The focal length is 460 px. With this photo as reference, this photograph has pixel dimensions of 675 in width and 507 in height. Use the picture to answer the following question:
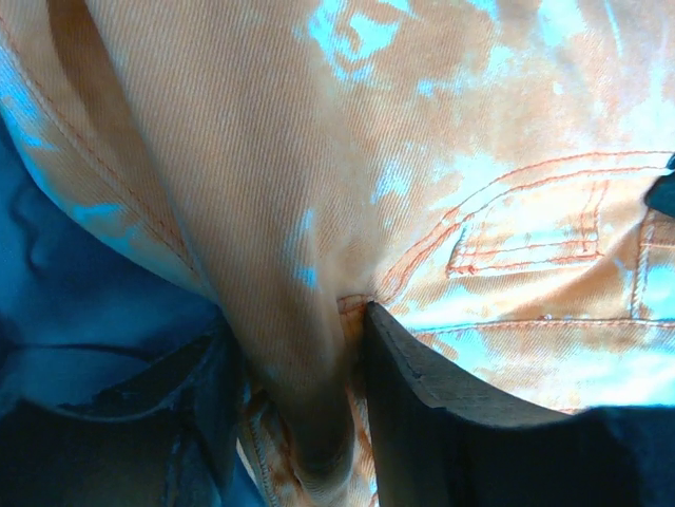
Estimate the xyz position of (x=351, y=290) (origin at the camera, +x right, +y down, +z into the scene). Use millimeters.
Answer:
(4, 11, 132)

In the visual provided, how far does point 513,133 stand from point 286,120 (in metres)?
0.08

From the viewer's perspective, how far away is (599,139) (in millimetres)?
163

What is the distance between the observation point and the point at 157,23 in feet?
0.30

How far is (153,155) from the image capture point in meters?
0.10

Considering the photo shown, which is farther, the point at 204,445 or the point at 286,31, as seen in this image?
the point at 286,31

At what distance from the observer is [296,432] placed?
0.13 m

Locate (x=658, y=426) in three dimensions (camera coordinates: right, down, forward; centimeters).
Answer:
(2.4, 1.3, 3.5)

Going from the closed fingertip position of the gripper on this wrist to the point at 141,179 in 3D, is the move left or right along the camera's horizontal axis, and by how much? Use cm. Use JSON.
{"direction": "left", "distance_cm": 3.7}

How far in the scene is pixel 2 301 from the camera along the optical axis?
0.11 metres

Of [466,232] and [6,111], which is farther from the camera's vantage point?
[466,232]

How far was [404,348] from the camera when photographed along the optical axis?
10.3cm

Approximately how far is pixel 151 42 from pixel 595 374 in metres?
0.19

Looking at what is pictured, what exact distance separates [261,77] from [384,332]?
66 mm

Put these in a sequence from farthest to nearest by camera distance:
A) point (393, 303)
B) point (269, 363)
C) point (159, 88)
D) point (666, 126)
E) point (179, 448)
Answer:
point (666, 126), point (393, 303), point (269, 363), point (159, 88), point (179, 448)

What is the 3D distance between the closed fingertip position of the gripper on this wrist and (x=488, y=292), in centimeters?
6.6

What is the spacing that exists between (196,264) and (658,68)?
6.46 inches

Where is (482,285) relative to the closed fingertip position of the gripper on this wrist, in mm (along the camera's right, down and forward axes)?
(61, -8, 14)

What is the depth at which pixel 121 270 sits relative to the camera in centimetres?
12.3

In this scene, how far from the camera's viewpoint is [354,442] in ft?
0.44

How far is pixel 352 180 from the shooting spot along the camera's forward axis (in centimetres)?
12.1

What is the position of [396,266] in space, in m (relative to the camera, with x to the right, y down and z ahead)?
(0.018, 0.004, 0.141)

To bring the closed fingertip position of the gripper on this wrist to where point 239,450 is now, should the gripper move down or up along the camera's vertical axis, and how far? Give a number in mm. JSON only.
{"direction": "down", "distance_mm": 37}

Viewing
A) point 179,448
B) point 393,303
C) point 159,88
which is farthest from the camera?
point 393,303

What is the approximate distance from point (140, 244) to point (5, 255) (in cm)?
3.5

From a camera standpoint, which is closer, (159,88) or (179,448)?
(179,448)

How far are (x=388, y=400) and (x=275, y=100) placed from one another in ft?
0.23
